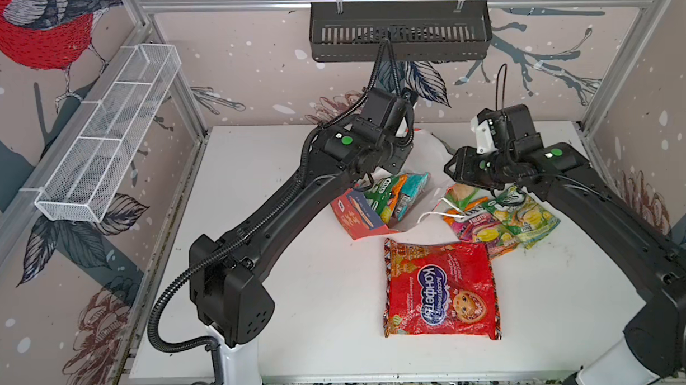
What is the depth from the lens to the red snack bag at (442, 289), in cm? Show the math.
Edge pixels: (386, 287), (497, 291)
Physical span: about 23.4 cm
Apparent span = sqrt((497 - 386)^2 + (291 - 287)^2) = 111 px
Focal length: about 410 px
Depth = focal length * physical span / apparent span = 410 * 23.4 / 111 = 86.4 cm
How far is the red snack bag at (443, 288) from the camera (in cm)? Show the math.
Edge pixels: (441, 336), (445, 239)
Physical span: about 21.3 cm
Apparent span = sqrt((445 - 441)^2 + (336 - 239)^2) = 97 px
Depth = focal length * physical span / apparent span = 410 * 21.3 / 97 = 90.0 cm
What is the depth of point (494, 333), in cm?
80.7
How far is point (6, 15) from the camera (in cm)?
64.2
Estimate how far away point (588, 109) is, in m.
1.22
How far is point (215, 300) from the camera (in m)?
0.50
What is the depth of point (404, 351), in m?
0.83
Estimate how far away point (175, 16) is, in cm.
100.0
